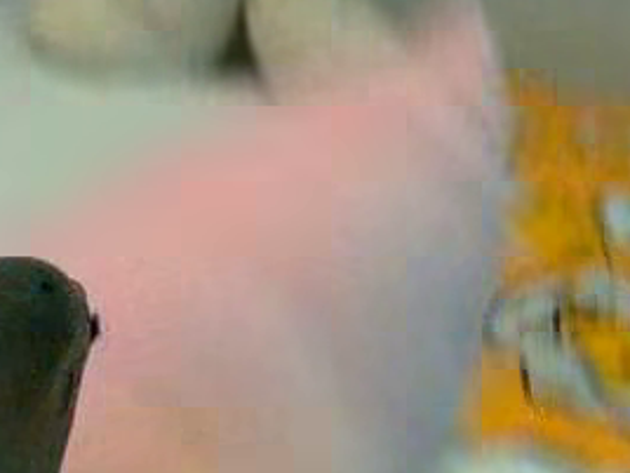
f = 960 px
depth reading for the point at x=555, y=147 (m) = 0.974
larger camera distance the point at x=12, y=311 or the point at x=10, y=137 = point at x=10, y=137
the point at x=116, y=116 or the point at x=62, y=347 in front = point at x=62, y=347
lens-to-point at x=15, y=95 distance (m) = 0.913
